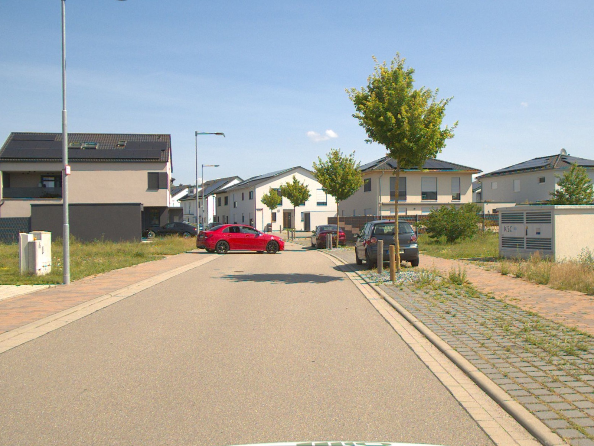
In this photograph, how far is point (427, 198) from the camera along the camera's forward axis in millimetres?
58257

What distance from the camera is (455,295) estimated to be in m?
11.6

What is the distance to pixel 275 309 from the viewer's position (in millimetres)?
10596

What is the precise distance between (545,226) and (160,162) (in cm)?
3845

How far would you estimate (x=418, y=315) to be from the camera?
371 inches

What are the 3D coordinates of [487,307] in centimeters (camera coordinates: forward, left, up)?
(996, -319, -135)

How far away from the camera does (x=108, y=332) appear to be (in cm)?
820

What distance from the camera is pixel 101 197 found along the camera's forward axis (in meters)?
50.9

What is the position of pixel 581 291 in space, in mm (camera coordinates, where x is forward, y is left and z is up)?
(11137, -5355, -1234)

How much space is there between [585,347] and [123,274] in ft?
41.5

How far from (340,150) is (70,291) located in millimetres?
24372

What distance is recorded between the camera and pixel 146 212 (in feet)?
172

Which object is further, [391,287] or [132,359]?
[391,287]

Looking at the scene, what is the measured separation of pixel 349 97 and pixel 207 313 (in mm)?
8239

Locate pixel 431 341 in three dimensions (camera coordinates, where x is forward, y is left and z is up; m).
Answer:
(7.70, -1.74, -1.45)

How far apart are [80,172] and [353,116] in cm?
3971

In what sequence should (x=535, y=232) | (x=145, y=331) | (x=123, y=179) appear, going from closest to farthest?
(x=145, y=331) < (x=535, y=232) < (x=123, y=179)

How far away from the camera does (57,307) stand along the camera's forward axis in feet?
33.8

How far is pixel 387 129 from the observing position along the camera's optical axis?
49.9 ft

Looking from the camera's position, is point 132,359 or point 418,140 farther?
point 418,140

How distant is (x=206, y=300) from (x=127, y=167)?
138ft

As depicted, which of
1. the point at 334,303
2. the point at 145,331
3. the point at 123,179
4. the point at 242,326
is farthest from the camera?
the point at 123,179

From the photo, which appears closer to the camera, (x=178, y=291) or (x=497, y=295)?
(x=497, y=295)
